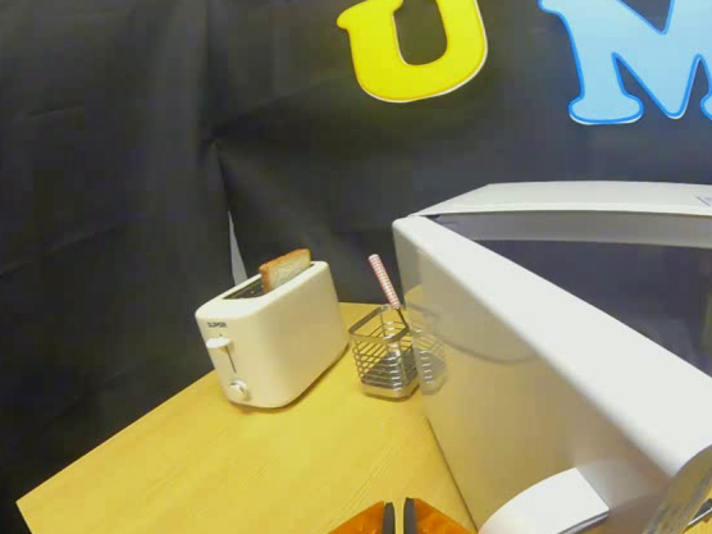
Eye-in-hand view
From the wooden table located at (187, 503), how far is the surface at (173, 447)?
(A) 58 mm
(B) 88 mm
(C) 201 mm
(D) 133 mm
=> D
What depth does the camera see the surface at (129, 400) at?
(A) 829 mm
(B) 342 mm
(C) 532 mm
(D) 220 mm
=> A
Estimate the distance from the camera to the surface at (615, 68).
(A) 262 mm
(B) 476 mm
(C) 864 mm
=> B
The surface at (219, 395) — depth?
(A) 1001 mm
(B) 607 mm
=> B
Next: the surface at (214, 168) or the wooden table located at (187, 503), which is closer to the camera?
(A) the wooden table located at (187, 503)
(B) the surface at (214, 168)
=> A
